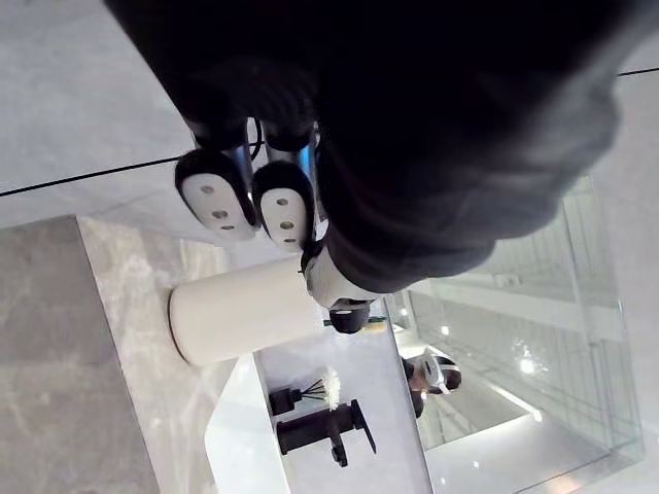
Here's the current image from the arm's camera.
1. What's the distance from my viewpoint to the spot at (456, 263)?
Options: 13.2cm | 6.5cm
6.5cm
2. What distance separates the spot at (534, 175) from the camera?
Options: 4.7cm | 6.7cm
4.7cm
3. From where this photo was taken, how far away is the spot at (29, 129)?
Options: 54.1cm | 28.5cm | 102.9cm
54.1cm
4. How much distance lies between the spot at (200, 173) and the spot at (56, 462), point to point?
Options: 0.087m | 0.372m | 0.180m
0.180m
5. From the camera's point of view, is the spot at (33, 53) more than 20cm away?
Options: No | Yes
Yes
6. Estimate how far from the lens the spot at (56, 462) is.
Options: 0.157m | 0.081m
0.157m
